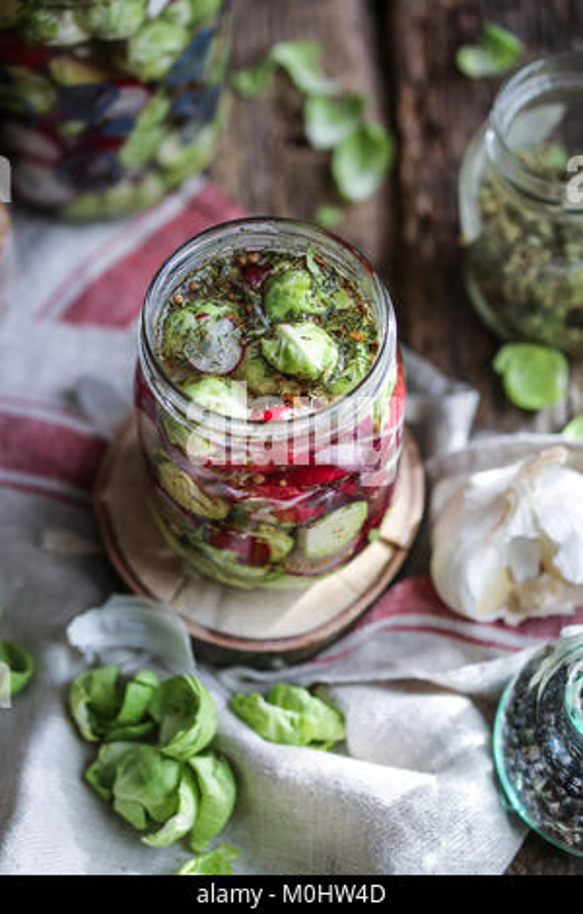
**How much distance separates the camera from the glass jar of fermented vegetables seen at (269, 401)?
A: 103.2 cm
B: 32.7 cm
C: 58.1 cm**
C

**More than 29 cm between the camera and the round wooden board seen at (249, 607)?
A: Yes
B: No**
A

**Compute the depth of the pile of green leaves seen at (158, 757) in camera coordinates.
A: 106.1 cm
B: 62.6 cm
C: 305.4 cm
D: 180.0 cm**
B

